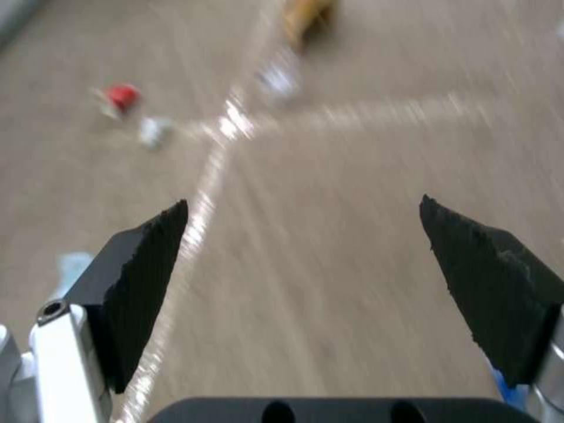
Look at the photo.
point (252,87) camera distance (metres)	0.759
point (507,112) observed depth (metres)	0.497
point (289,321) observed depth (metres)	0.464
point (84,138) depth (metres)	0.939
